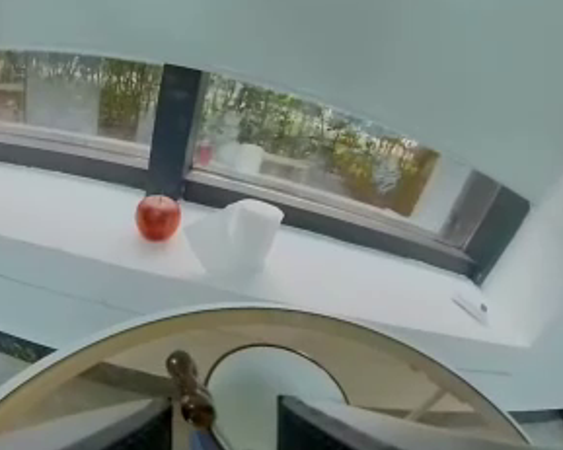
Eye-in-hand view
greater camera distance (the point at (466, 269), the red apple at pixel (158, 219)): the point at (466, 269)
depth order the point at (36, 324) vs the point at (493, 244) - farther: the point at (493, 244)
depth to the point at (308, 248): 652 millimetres
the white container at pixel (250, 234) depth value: 486 millimetres
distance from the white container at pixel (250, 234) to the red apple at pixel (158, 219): 156 millimetres
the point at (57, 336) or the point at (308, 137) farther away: the point at (308, 137)
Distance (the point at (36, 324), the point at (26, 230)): 203 millimetres
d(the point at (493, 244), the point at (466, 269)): 110 millimetres
